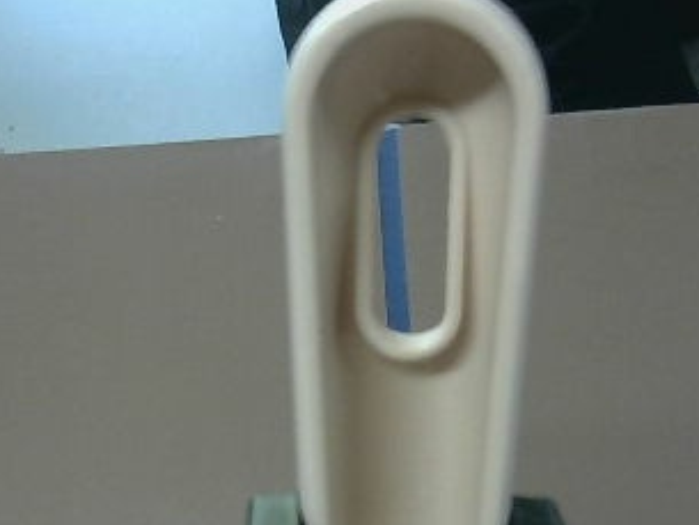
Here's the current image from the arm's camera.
Query: For my depth test, please say which of point 601,514 and point 441,189 is the farther object.
Result: point 441,189
Query: Which of these two is further from the camera: point 395,342, point 225,81?
Result: point 225,81
Query: Give the depth of point 629,214 relative to the camera.
Result: 46.3 centimeters
Query: Which of point 351,301 or point 42,468 is the shorter distance from the camera?
Result: point 351,301
Query: Point 351,301 from point 225,81, distance?
Result: 143.2 centimeters
Query: What's the as-the-crow-flies distance from point 601,514 to point 395,342?
Result: 28.1 centimeters
